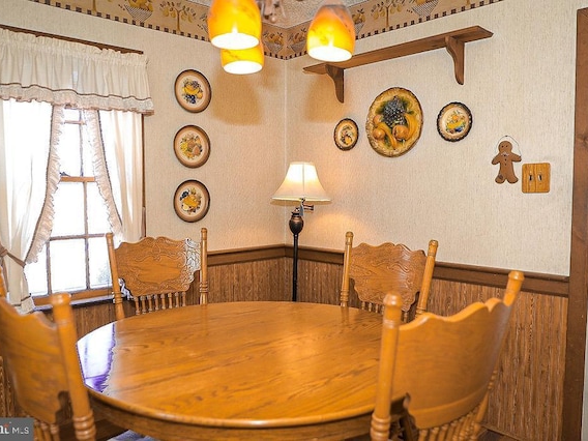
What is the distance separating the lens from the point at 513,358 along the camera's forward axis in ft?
8.75

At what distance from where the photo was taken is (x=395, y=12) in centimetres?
314

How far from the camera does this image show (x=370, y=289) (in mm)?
2438

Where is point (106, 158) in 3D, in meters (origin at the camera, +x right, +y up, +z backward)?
(-1.11, 0.36, -2.91)

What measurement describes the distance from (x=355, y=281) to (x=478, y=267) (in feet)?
2.55

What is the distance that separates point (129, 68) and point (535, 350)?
2773 millimetres

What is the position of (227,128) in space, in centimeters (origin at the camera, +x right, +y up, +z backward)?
(-48, 66, -356)

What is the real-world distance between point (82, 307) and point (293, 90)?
7.17 feet

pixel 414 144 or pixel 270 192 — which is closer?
pixel 414 144

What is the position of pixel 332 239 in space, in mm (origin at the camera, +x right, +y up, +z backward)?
(285, -141, -3626)

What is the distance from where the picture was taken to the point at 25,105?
259 centimetres

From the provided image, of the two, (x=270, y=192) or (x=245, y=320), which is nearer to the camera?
(x=245, y=320)

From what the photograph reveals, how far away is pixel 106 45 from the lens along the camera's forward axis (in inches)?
114

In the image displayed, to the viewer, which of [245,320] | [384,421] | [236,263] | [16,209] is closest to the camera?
[384,421]

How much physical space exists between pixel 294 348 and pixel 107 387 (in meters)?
0.62

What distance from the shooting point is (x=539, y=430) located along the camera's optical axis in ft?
8.45

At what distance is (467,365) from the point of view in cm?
114

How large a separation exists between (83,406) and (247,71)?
4.19 ft

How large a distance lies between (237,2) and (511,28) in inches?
71.0

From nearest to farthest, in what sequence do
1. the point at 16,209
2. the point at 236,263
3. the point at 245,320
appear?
the point at 245,320 < the point at 16,209 < the point at 236,263

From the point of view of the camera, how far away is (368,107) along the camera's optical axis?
3.33 metres

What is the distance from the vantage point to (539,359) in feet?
8.44

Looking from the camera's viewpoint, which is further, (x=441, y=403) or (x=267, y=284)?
(x=267, y=284)
